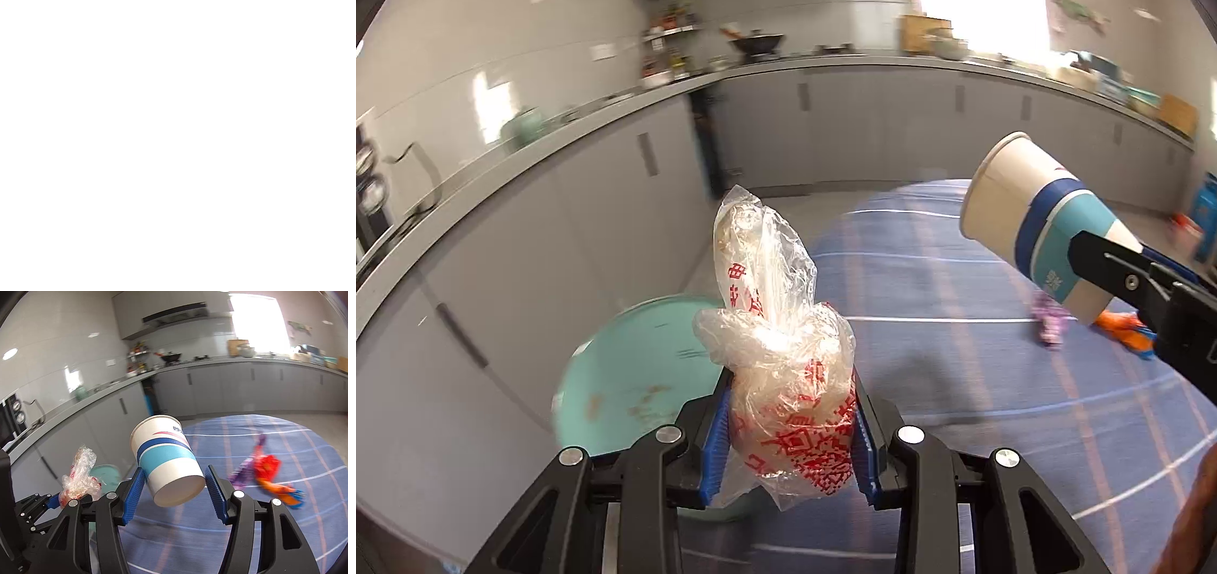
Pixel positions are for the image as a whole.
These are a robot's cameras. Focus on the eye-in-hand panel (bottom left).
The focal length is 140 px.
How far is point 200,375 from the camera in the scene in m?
1.57

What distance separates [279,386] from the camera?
129.4 cm

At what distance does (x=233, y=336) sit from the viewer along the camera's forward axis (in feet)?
5.17

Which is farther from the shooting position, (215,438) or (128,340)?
(128,340)

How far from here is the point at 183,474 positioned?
0.337 feet

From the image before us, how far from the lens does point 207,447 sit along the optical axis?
35.9 cm

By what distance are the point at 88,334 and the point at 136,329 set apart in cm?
75.5

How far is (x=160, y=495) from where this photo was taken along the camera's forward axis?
0.346ft

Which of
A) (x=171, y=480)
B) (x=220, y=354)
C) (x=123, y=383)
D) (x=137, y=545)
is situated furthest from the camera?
(x=220, y=354)

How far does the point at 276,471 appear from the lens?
21.1 centimetres

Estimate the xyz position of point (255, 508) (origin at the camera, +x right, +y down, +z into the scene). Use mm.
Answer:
(49, 45, 61)

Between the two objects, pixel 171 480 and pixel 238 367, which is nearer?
pixel 171 480

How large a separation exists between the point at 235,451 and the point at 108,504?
32.0cm

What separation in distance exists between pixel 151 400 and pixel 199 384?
28.35 inches

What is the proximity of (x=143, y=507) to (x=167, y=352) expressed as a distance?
2284 mm

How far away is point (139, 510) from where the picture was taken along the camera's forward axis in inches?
8.70

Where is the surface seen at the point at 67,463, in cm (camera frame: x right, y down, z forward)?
(-60.7, 17.5, 59.2)
